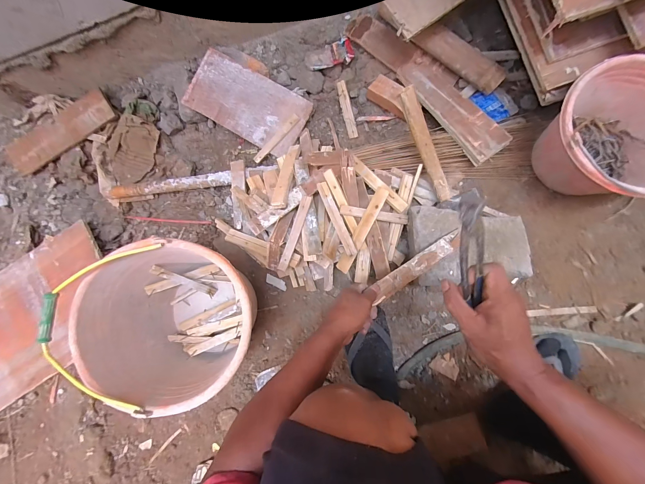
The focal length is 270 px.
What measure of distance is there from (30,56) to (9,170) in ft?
1.204

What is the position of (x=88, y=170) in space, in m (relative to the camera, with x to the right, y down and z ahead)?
(-0.650, -0.198, 0.765)

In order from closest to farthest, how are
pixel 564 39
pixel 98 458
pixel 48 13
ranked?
pixel 564 39, pixel 48 13, pixel 98 458

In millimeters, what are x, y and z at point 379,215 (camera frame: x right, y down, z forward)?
(125, -59, 605)

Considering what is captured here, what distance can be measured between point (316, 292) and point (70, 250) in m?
0.647

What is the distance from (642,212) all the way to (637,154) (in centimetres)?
14.2

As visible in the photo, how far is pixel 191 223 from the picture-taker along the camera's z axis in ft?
2.431

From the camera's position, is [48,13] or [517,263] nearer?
[517,263]

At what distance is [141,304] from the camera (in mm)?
593

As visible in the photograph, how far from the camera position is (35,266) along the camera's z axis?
2.356ft

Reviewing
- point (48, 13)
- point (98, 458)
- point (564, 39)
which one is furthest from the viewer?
point (98, 458)

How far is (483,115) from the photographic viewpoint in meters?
0.634

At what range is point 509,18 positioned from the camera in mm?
573

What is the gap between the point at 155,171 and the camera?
0.761 m

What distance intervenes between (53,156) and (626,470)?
1.220 metres

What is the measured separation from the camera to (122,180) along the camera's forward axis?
0.769 m

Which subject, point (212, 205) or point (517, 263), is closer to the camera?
point (517, 263)

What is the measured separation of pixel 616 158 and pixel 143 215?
1134 mm

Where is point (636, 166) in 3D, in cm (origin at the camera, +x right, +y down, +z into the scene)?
(61.9, -14.8, 54.2)

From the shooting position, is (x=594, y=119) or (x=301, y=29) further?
(x=301, y=29)

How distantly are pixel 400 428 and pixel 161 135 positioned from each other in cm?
86.8

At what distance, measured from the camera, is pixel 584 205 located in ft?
2.016

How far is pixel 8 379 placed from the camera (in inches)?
28.03
